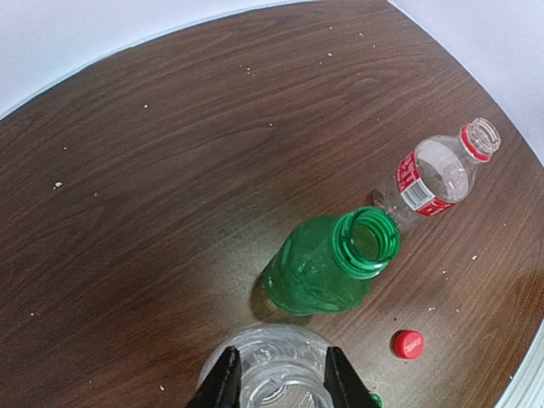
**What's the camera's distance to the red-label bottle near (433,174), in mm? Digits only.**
201

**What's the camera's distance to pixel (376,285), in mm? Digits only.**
274

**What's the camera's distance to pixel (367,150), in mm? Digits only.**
333

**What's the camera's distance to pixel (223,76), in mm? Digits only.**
339

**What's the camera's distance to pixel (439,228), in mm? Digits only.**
312

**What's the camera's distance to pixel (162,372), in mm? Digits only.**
211

